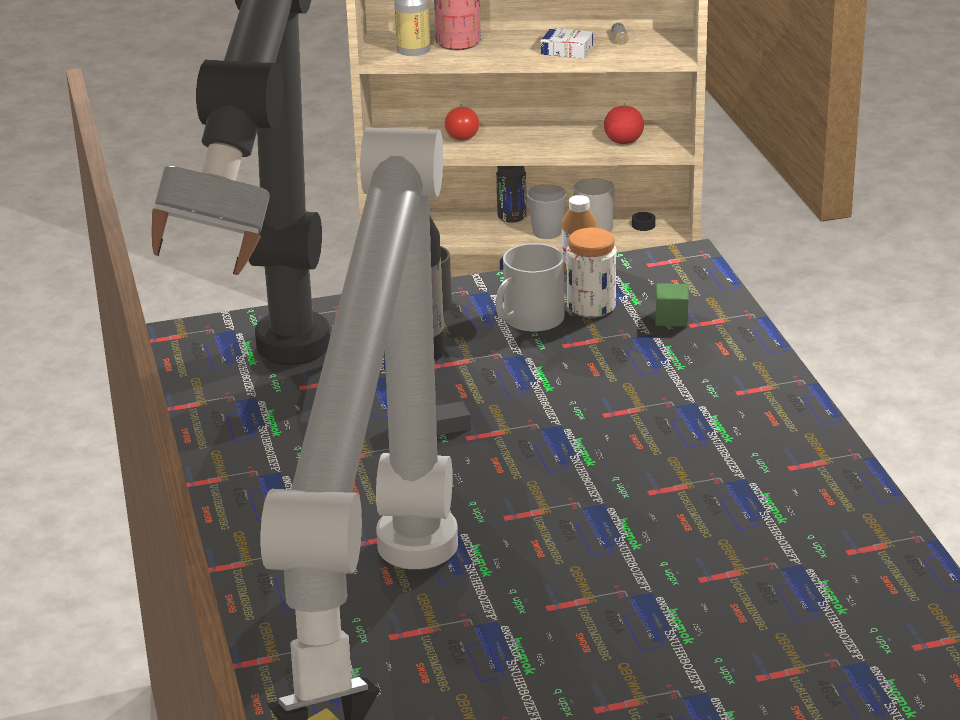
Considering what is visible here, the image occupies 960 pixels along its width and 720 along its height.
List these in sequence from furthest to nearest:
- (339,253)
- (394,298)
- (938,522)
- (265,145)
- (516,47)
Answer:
(339,253)
(516,47)
(938,522)
(265,145)
(394,298)

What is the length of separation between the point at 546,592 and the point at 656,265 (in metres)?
0.821

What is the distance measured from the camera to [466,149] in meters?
4.187

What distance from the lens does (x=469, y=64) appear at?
159.57 inches

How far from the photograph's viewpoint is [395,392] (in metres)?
2.483

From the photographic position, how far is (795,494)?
2690mm

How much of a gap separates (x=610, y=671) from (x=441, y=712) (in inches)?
7.90

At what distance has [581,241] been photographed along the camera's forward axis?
304.0cm

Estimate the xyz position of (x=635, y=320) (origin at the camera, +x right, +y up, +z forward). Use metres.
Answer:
(0.225, 0.057, 3.073)

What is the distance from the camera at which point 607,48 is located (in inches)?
161.46

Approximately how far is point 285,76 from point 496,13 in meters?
1.416

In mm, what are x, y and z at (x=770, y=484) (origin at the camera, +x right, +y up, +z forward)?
(370, -159, 2711)

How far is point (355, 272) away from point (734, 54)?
308.5 centimetres

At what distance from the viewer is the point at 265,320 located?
303.2 centimetres

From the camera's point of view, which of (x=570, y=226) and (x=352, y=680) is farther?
(x=570, y=226)

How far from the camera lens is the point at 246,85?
2552 mm
